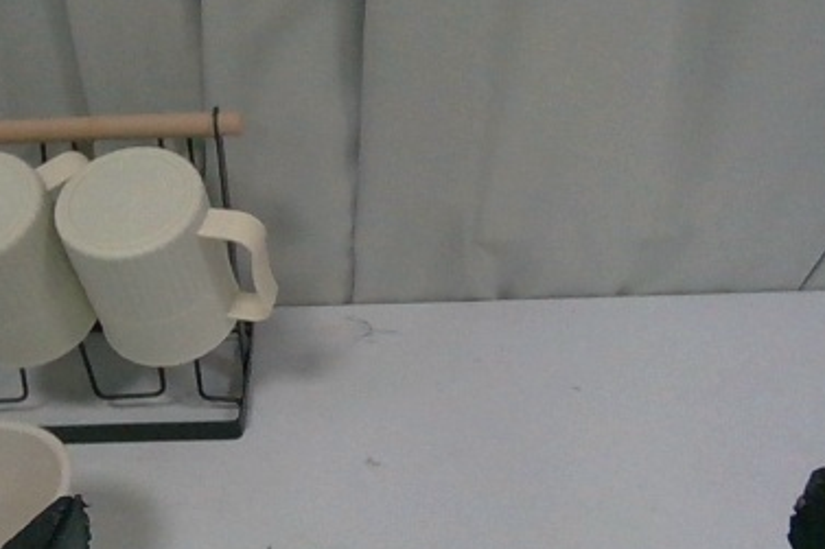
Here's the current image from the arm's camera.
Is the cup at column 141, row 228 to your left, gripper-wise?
Yes.
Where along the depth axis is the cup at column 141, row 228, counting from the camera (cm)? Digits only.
41.7
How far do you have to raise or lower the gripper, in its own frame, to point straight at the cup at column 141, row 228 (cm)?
10.7 down
